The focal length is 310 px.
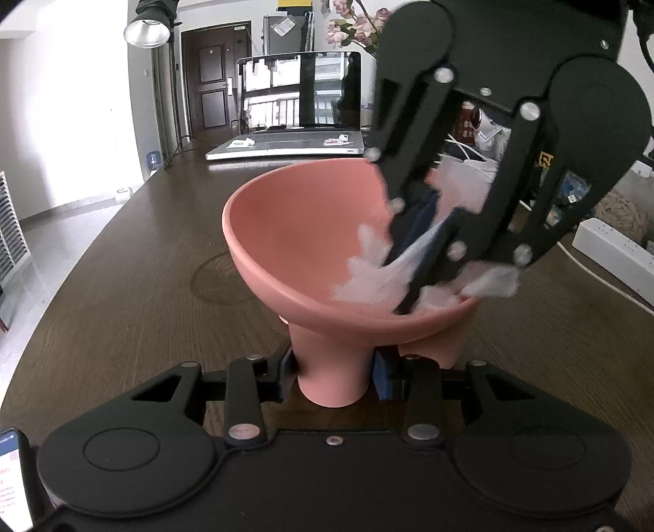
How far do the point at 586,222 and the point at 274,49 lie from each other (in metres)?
3.831

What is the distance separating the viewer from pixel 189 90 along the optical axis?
3.521 meters

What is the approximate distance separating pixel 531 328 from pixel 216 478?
196 mm

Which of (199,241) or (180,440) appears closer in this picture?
(180,440)

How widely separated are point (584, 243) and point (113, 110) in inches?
144.82

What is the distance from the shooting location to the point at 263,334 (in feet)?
0.560

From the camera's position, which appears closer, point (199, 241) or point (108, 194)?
point (199, 241)

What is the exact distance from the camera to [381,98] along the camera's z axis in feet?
0.259

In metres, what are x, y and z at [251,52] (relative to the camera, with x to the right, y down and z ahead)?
(-1.182, -3.066, 3.334)

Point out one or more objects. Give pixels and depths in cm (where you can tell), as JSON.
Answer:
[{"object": "pink bowl", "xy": [311, 246]}, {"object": "dark wooden table", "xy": [123, 287], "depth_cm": 20.2}, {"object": "laptop", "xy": [294, 115], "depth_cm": 65.9}]

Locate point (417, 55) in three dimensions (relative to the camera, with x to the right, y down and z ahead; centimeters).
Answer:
(2.4, -6.3, 7.0)

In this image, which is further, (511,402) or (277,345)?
(277,345)

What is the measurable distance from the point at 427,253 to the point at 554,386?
0.429 feet

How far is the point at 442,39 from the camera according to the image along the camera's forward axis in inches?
2.52

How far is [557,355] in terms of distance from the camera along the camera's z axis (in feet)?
0.478

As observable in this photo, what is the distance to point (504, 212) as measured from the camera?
6.3 cm

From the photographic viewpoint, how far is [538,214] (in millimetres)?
56

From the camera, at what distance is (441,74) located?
0.219 ft
